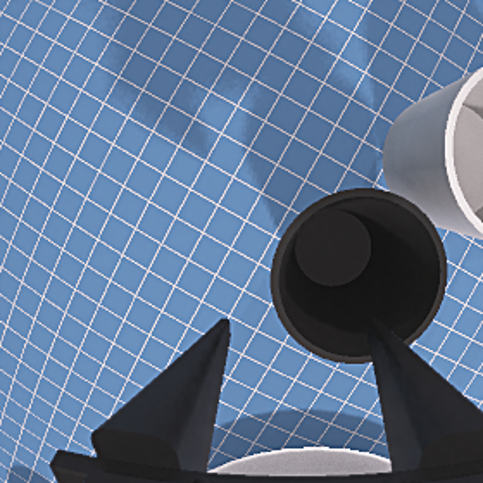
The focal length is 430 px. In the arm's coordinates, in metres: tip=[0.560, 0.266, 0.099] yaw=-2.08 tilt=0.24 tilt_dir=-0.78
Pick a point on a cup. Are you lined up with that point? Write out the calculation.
Cup: pixel (357, 273)
Going straight down, the gripper lands at: (293, 301)
Error right in the image ≈ 0.037 m
Error up in the image ≈ 0.000 m
Image right, in the arm's axes = (cos(yaw), sin(yaw)) = (cos(-2.08), sin(-2.08)) = (-0.487, -0.873)
Image up, in the arm's axes = (-sin(yaw), cos(yaw)) = (0.873, -0.487)
Move = error right × image right + error up × image up = 0.037 × (-0.487, -0.873) + 0.000 × (0.873, -0.487) = (-0.018, -0.032) m
Target = tip + move = (0.560, 0.266) + (-0.018, -0.032) = (0.542, 0.234) m
Length of the move = √((-0.018)² + (-0.032)²) = 0.037 m
Lined up (within 0.02 m)? 0.037 ≥ 0.02, so no
